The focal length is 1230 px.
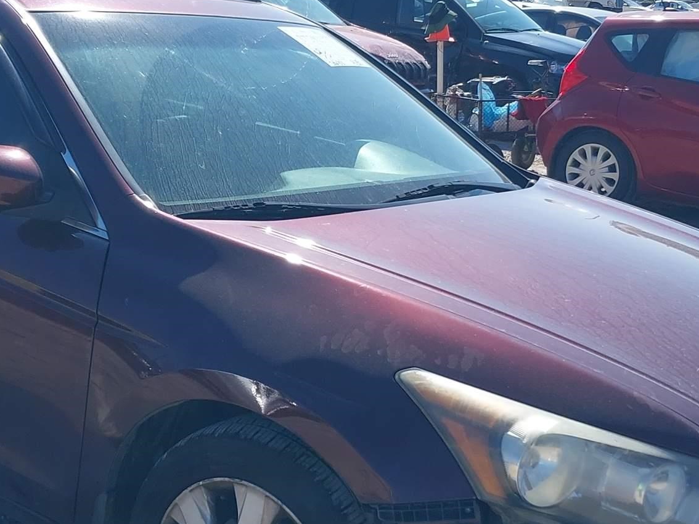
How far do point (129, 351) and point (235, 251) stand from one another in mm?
351

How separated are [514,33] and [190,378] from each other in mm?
13185

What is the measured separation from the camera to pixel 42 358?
313cm

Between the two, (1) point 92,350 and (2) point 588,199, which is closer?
(1) point 92,350

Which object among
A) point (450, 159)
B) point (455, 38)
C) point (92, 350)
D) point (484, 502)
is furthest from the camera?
point (455, 38)

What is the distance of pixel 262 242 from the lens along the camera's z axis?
9.79 ft

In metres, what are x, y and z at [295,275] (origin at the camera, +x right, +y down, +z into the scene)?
(-0.13, 0.03, 2.85)

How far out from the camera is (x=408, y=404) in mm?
2599

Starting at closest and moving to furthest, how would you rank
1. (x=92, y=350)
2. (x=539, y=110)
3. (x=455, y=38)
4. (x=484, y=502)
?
(x=484, y=502) → (x=92, y=350) → (x=539, y=110) → (x=455, y=38)

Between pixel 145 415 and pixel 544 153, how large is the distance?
25.0 ft

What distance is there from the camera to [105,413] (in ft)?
9.84

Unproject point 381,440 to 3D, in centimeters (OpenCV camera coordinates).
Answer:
(7, 37, 257)

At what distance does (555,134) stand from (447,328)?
24.8 feet

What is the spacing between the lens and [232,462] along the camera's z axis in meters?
2.74

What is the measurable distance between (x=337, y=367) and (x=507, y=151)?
8288 millimetres

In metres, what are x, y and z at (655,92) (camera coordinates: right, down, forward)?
(2.32, -1.29, 9.51)

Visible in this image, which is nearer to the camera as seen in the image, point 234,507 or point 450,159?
point 234,507

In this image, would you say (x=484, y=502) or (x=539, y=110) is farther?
(x=539, y=110)

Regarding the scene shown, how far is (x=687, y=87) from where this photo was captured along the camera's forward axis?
937 cm

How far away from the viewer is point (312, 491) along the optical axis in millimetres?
2626

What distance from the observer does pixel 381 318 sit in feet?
8.92

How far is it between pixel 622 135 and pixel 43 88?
6.93 metres

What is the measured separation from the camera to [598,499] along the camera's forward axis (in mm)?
2489
